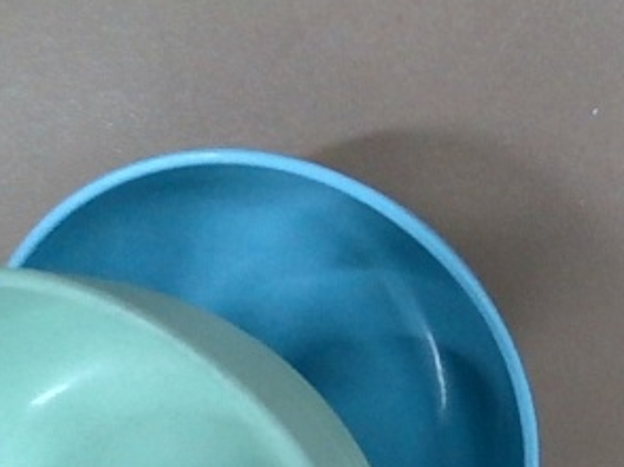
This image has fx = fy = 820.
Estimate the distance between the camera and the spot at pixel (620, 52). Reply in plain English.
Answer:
Estimated at 20.0 cm.
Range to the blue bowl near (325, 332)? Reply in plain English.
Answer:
22.6 cm from the camera.
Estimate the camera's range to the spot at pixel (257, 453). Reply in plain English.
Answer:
I'd say 17.6 cm.
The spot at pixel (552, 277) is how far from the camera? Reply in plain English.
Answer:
Close to 21.4 cm.
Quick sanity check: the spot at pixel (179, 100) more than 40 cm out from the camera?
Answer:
No.
